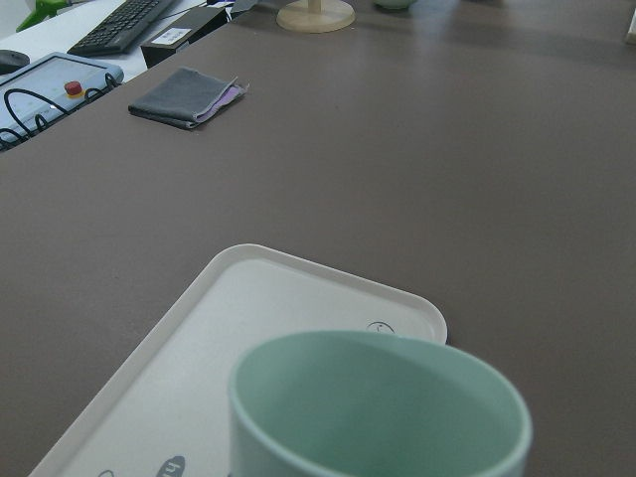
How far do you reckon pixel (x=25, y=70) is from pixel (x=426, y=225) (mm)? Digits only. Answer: 926
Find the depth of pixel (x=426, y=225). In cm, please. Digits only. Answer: 47.0
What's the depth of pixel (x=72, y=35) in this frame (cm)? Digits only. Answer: 115.6
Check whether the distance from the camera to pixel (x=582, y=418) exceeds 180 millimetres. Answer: yep
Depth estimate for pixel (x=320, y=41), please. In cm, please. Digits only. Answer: 80.7
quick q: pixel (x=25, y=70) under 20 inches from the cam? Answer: nope
